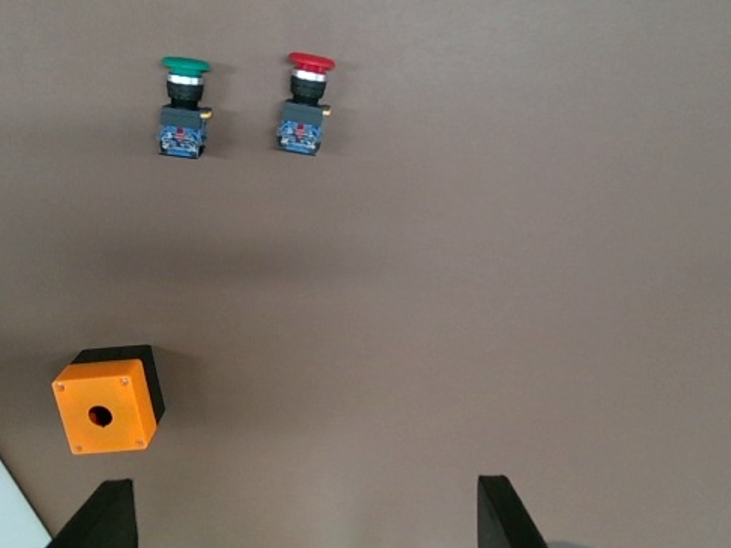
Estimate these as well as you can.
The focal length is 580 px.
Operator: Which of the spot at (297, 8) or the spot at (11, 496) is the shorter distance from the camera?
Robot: It's the spot at (297, 8).
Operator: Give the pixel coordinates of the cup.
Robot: I can't see the cup here.
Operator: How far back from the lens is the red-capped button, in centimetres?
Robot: About 48.0 cm from the camera.
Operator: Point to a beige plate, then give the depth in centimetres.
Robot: This image doesn't seem to have a beige plate in it.
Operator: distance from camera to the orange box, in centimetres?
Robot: The orange box sits about 51.5 cm away.
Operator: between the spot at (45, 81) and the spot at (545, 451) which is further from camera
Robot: The spot at (545, 451).
